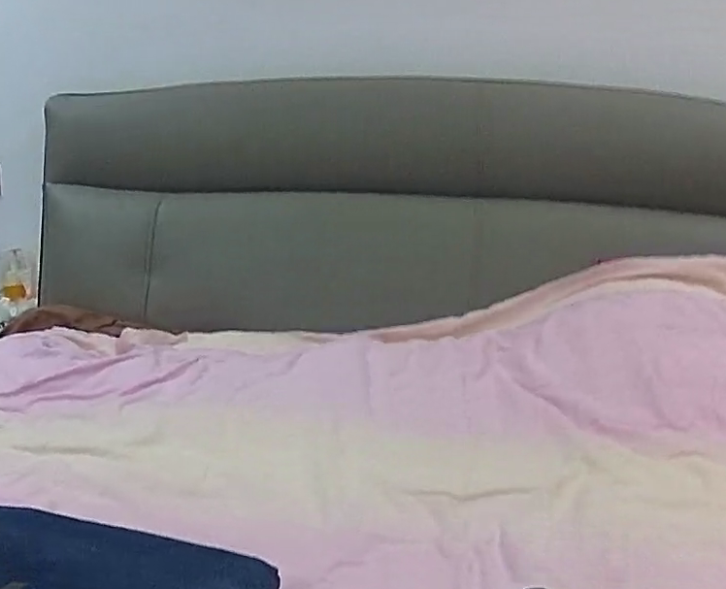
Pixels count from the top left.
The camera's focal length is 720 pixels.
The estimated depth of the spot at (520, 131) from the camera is 1.30 metres.
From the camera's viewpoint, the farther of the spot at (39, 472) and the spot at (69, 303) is the spot at (69, 303).
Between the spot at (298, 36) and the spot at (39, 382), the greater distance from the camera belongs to the spot at (298, 36).
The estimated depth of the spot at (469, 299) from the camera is 1.25 metres.
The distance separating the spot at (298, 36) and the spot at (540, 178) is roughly 0.58 metres.
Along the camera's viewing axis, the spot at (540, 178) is 1.29 metres out.
